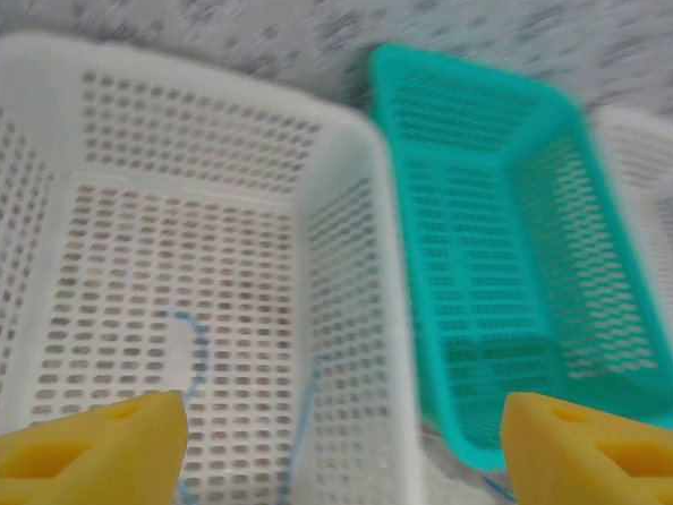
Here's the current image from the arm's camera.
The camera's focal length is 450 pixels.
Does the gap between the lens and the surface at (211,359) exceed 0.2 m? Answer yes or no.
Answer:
yes
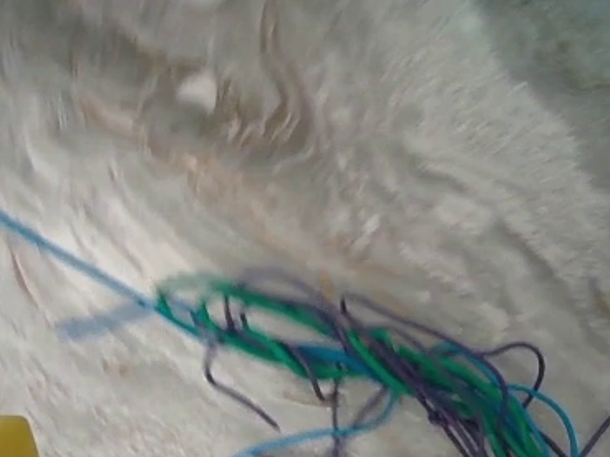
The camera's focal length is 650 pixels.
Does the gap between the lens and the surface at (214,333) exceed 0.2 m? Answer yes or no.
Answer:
yes
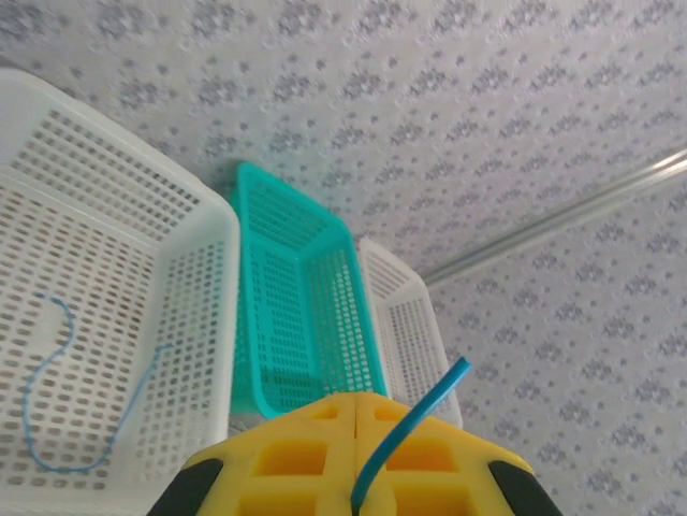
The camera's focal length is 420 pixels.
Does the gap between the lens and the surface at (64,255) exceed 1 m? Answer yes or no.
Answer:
no
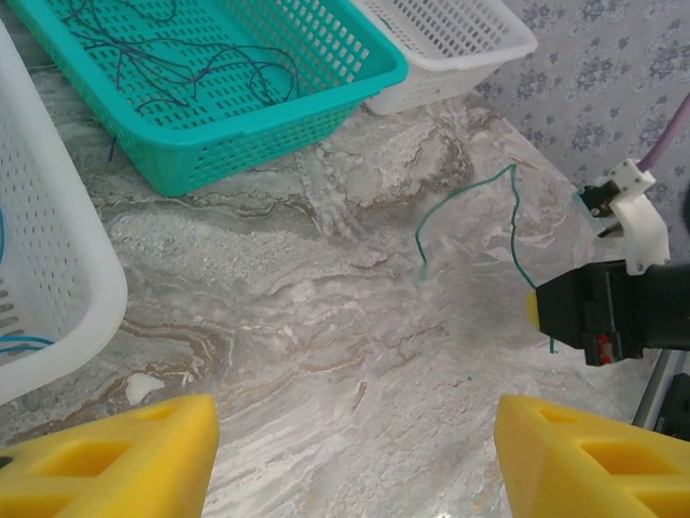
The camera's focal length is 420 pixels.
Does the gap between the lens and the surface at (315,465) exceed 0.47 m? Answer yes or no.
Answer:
no
